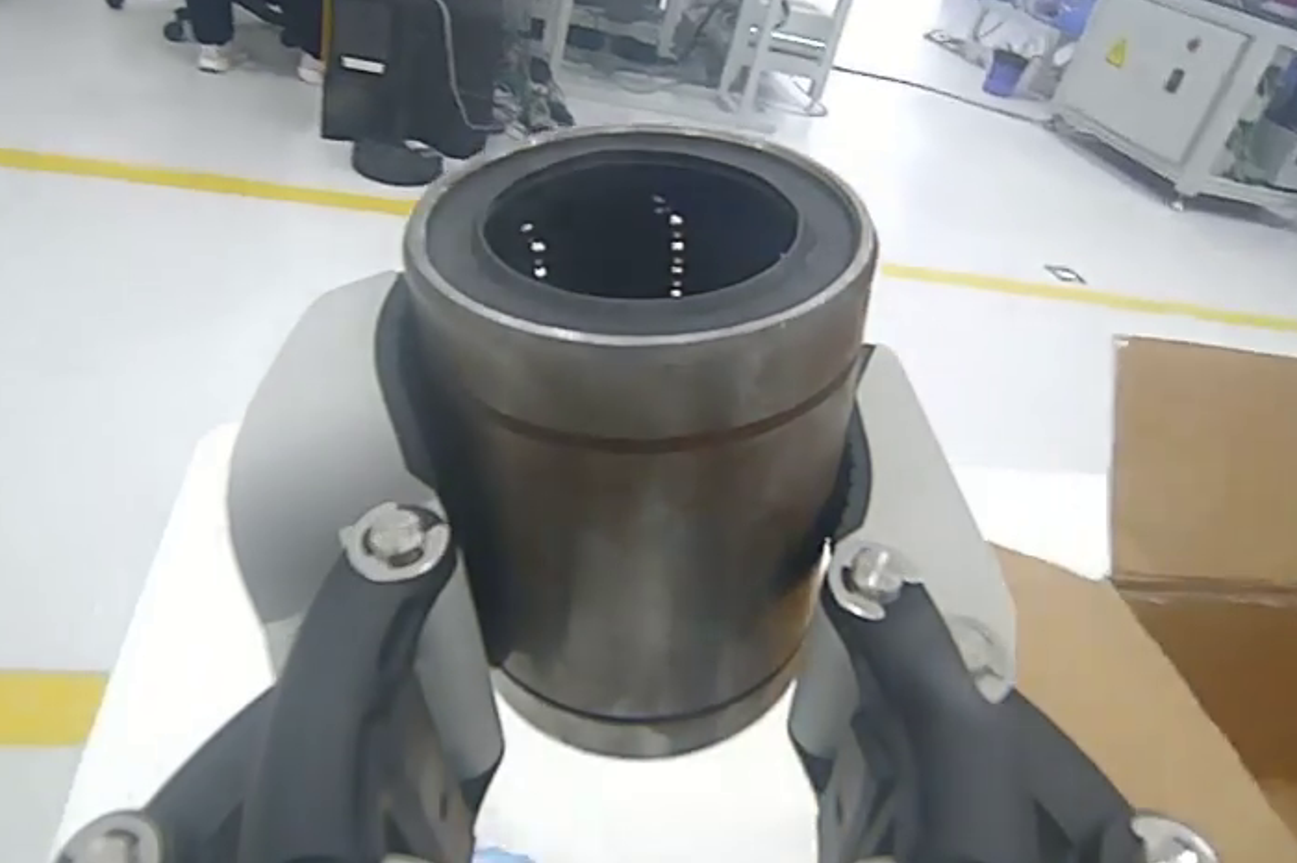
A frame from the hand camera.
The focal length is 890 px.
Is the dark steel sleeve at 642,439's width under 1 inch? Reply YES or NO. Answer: NO
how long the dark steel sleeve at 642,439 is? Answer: 3.2 inches
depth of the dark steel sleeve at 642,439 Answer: 3.5 inches
